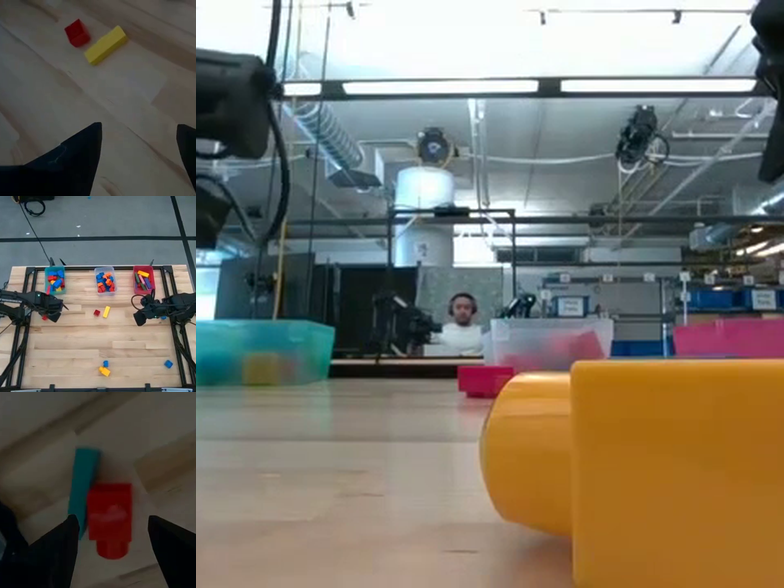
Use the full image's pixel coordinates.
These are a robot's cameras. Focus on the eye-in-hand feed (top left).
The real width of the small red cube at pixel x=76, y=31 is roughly 3.3 centimeters.
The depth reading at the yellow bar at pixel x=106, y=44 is 28.0 centimeters.
